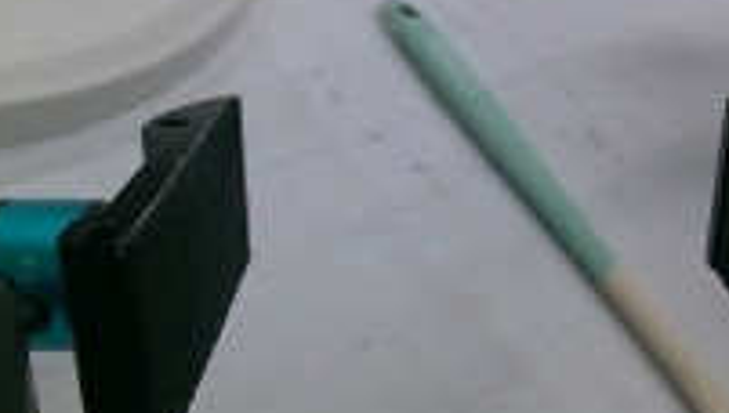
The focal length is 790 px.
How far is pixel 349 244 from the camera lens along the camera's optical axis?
0.611 ft

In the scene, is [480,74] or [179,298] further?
[480,74]

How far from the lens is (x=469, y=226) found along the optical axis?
0.205m

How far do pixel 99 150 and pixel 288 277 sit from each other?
0.050 m

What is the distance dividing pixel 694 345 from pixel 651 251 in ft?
0.097

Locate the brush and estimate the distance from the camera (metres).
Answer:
(542, 201), 0.218 metres

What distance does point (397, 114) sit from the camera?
221 mm

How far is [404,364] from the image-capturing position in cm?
17.2

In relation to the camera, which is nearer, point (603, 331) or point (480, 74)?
point (603, 331)

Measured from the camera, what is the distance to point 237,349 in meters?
0.160

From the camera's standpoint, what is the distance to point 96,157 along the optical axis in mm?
173

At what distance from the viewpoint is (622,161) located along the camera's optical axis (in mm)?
250

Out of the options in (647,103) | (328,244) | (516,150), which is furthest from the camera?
(647,103)

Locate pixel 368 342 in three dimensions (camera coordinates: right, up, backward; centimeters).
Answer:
(0.1, -2.8, -17.2)

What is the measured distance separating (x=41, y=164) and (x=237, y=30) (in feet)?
0.229

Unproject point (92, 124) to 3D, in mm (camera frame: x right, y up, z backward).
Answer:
(-60, 18, -177)

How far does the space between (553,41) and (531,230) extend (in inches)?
3.76

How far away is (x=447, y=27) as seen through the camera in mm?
258
